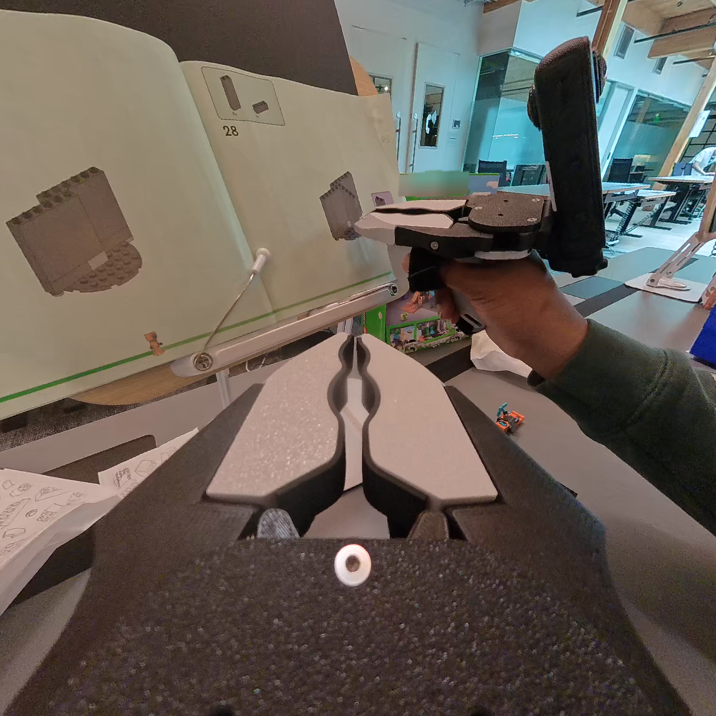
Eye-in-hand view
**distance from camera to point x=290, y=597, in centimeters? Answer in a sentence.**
The estimated depth of point x=290, y=597 from the camera is 4.5 cm.

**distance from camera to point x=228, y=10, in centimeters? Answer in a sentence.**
The estimated depth of point x=228, y=10 from the camera is 21.1 cm.

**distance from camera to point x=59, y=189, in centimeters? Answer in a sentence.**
The estimated depth of point x=59, y=189 from the camera is 15.4 cm.

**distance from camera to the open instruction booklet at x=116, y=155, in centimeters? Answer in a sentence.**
The estimated depth of the open instruction booklet at x=116, y=155 from the camera is 16.6 cm.

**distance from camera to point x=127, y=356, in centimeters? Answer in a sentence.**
The estimated depth of point x=127, y=356 from the camera is 17.2 cm.

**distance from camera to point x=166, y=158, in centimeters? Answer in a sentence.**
The estimated depth of point x=166, y=158 from the camera is 17.9 cm.

